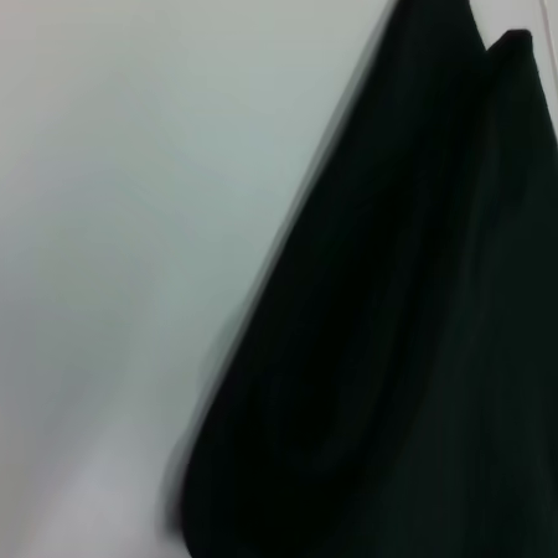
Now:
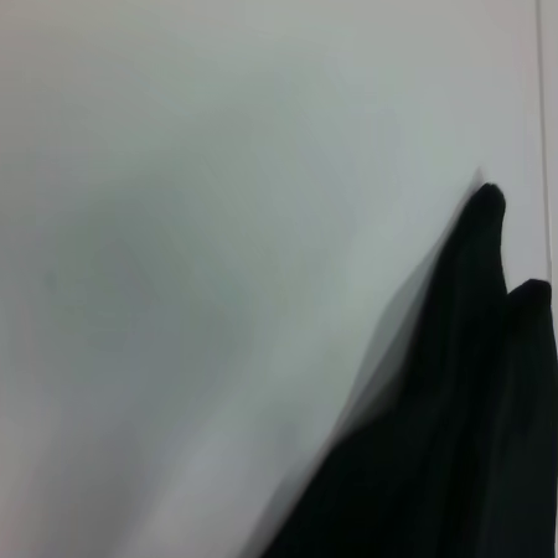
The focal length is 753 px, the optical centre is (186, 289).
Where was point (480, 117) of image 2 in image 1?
out of view
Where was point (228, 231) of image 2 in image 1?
[103, 17]
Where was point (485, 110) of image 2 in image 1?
out of view
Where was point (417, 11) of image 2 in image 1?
out of view
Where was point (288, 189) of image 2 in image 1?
out of view
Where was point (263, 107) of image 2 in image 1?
out of view
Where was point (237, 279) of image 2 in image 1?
[129, 73]
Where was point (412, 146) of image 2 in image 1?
out of view
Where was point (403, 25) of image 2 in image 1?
out of view
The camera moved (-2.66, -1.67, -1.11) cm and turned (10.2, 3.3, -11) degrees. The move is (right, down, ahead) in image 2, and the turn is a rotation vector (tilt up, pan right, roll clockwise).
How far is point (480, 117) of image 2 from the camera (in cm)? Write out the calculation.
Match in image 1: out of view, so can't triangulate
Depth by eye ≈ 27.5 cm
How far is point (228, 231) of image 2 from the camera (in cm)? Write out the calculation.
Match in image 1: (103, 17)
Lens distortion: small
Corrected for the turn = (103, 17) rotated by (-10.2, -3.3, 11) degrees = (103, 145)
Parallax in x = 103 − 228 = -125 px
Pixels from centre = 103 − 186 = -83 px
Depth = (focal length × move right − pixels from centre × move ahead) ÷ parallax = (753 × (-2.66) − (-83) × (-1.11)) ÷ (-125) = (-2002.98 − 92.13) ÷ (-125) = -2095.11 ÷ (-125) = 16.8 cm
